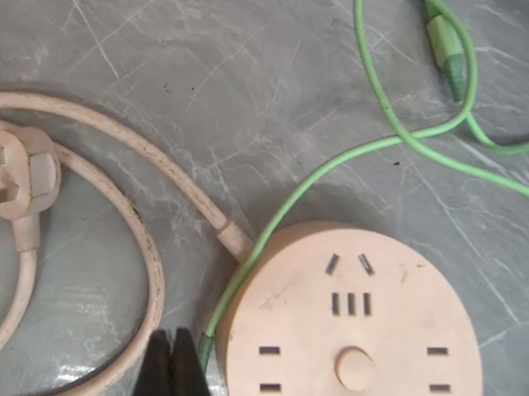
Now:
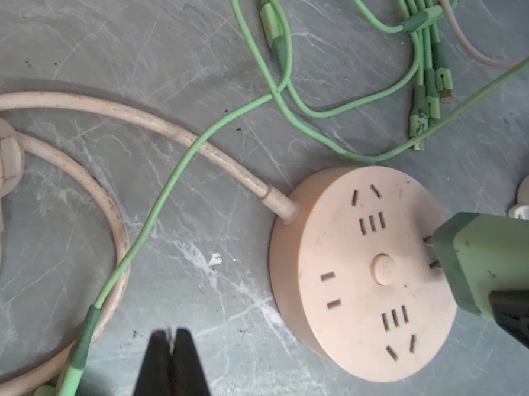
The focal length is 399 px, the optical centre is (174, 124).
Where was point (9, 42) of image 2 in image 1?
[148, 67]
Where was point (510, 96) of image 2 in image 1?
out of view
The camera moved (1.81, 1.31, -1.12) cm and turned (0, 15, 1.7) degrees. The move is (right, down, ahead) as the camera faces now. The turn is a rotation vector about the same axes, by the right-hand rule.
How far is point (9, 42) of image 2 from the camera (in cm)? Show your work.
Same point in image 1: (148, 67)
Lens distortion: small
Corrected for the turn = (148, 67) rotated by (0, -15, -1.7) degrees = (37, 66)
Shift in x = 37 − 9 = 28 px
Pixels from centre = 37 − 174 = -137 px
Depth = (focal length × move right − pixels from centre × move ahead) / shift = (399 × 1.81 − (-137) × (-1.12)) / 28 = (722.19 − 153.44) / 28 = 568.75 / 28 = 20.3 cm
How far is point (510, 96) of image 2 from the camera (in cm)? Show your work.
Same point in image 1: out of view, so can't triangulate
Depth ≈ 28.4 cm
